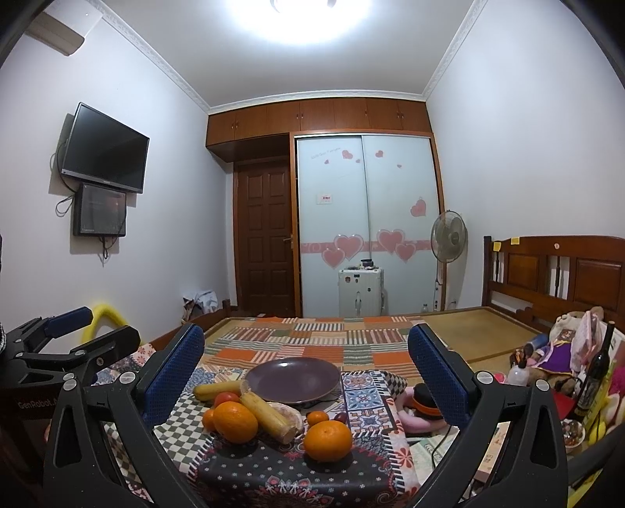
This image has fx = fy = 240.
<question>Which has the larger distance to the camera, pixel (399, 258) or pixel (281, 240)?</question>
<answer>Pixel (281, 240).</answer>
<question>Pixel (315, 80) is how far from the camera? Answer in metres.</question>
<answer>2.00 meters.</answer>
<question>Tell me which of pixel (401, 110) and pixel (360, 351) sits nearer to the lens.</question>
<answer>Pixel (360, 351).</answer>
